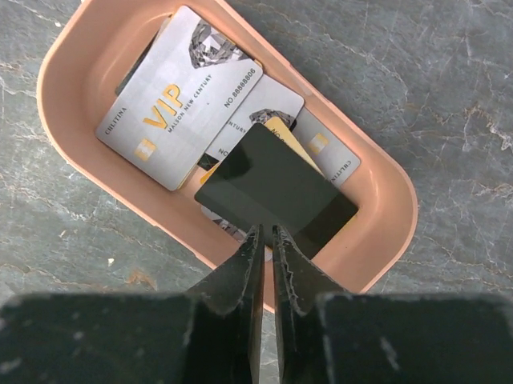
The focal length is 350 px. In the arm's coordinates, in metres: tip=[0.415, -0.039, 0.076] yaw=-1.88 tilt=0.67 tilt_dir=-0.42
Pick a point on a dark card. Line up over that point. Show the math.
Dark card: pixel (264, 188)
Spot straight below the gripper: (261, 202)
Error right in the image ≈ 0.003 m
Error up in the image ≈ 0.008 m
Image right, in the arm's axes = (cos(yaw), sin(yaw)) = (cos(-1.88), sin(-1.88)) = (-0.304, -0.953)
Image up, in the arm's axes = (-sin(yaw), cos(yaw)) = (0.953, -0.304)
Move = error right × image right + error up × image up = 0.003 × (-0.304, -0.953) + 0.008 × (0.953, -0.304) = (0.007, -0.005) m
New position = tip + move = (0.415, -0.039) + (0.007, -0.005) = (0.422, -0.044) m
Length of the move = √(0.007² + (-0.005)²) = 0.009 m
Lined up already (within 0.02 m)? 0.009 < 0.02, so yes
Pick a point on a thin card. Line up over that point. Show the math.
Thin card: pixel (196, 76)
Spot straight below the gripper: (261, 202)
Error right in the image ≈ -0.033 m
Error up in the image ≈ 0.069 m
Image right, in the arm's axes = (cos(yaw), sin(yaw)) = (cos(-1.88), sin(-1.88)) = (-0.304, -0.953)
Image up, in the arm's axes = (-sin(yaw), cos(yaw)) = (0.953, -0.304)
Move = error right × image right + error up × image up = -0.033 × (-0.304, -0.953) + 0.069 × (0.953, -0.304) = (0.076, 0.010) m
New position = tip + move = (0.415, -0.039) + (0.076, 0.010) = (0.491, -0.029) m
Length of the move = √(0.076² + 0.010²) = 0.077 m
Lined up already (within 0.02 m)? 0.077 ≥ 0.02, so no
